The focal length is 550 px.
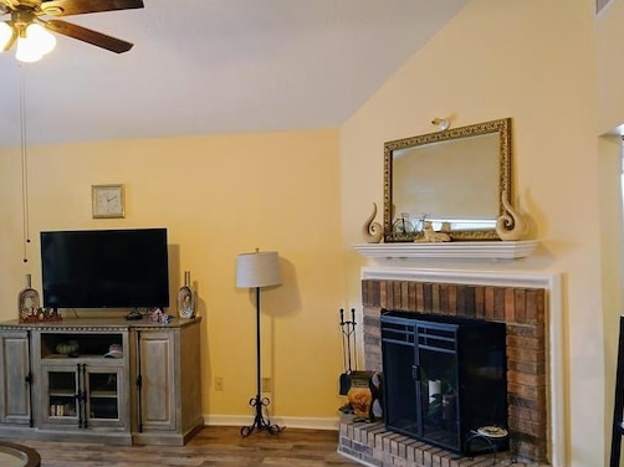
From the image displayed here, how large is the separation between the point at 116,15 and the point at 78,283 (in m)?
2.24

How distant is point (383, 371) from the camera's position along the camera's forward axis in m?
3.94

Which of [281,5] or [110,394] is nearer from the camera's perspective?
[281,5]

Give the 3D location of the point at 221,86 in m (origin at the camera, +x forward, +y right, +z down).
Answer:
(4.15, -0.69, -1.12)

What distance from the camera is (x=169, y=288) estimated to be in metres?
4.68

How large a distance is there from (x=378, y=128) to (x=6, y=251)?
3.54 metres

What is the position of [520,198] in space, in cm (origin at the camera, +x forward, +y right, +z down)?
(337, 125, -21)

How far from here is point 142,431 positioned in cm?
419

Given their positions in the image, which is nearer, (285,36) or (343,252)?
(285,36)

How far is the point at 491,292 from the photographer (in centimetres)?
344

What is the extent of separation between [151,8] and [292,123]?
1523 millimetres

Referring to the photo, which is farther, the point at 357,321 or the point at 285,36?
the point at 357,321

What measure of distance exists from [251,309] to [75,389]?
5.13 ft

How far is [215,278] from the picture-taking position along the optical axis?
467cm

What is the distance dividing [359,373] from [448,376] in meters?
0.76

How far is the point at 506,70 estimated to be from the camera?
3423 mm

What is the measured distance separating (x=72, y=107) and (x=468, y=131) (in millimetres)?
3074

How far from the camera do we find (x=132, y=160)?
4.81 m

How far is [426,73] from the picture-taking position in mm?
3828

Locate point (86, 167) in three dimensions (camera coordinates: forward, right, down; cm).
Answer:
(485, -204, -60)

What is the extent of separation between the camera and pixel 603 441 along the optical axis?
3027mm
